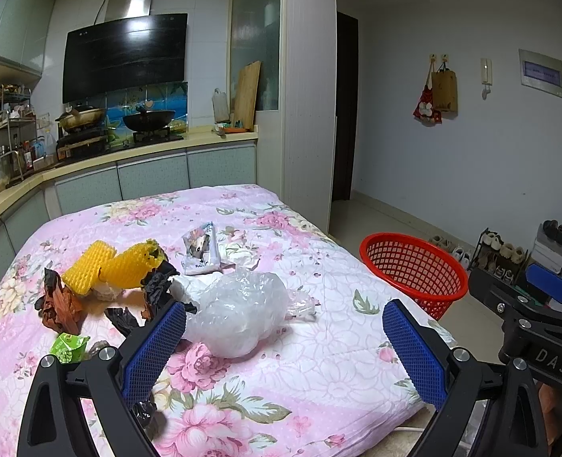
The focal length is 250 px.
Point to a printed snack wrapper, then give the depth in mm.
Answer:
(201, 249), 321 mm

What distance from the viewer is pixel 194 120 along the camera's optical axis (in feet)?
5.048

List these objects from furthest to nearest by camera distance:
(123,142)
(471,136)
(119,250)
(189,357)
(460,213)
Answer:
1. (460,213)
2. (471,136)
3. (123,142)
4. (119,250)
5. (189,357)

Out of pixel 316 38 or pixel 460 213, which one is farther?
pixel 460 213

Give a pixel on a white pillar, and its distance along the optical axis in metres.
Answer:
[307,130], 1.092 metres

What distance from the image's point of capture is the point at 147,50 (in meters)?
1.068

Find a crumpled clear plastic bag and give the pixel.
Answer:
(239, 313)

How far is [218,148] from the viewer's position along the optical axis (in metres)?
1.185

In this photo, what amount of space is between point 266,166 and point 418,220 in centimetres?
151.5

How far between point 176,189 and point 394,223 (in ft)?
5.932

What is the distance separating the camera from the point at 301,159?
45.18 inches

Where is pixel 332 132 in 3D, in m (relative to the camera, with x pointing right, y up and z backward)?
(0.258, 0.485, -1.164)

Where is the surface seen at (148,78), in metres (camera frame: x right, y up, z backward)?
(-0.835, 0.949, -1.176)

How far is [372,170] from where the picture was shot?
232.5 cm

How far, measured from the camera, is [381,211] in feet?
7.606

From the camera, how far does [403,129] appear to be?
1.874 m

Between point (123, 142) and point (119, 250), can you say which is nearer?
point (119, 250)

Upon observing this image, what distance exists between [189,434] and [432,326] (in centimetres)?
26.4

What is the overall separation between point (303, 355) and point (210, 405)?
9.4cm

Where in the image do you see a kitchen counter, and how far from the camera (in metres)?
[123, 157], 0.957 metres

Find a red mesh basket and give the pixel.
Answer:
(414, 269)

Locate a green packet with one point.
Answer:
(67, 347)

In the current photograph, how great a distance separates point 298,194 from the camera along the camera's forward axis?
121.8 centimetres
